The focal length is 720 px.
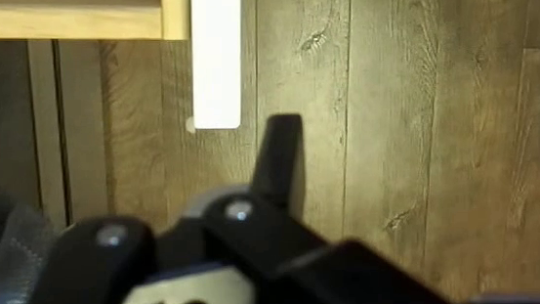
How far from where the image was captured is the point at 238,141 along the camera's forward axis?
120.9 cm

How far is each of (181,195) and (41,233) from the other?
0.606 m

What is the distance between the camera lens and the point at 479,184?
4.100 feet

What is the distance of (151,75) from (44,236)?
554 millimetres

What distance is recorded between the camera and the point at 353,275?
0.094 meters

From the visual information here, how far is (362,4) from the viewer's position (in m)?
1.126

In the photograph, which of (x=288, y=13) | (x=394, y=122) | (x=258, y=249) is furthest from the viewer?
(x=394, y=122)

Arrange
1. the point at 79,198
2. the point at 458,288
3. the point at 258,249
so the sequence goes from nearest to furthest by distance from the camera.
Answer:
the point at 258,249, the point at 79,198, the point at 458,288

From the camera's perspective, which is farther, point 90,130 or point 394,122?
point 394,122

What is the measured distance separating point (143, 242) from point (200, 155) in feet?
3.635

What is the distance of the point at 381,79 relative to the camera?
3.851 ft

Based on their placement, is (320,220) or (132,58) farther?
(320,220)

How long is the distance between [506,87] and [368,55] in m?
0.248

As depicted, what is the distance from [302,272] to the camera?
95mm

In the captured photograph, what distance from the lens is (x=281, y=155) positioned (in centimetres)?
13.9

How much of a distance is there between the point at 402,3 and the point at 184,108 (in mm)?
393

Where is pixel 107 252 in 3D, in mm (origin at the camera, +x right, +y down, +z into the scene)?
(-23, 14, 109)

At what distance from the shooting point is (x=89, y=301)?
0.099m

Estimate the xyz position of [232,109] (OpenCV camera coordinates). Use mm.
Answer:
(-16, -19, 320)

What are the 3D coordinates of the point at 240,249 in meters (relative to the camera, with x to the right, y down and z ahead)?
(-0.004, 0.014, 0.109)

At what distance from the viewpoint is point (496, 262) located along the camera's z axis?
4.296ft

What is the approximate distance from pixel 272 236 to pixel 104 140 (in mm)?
1119

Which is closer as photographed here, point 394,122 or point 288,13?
point 288,13
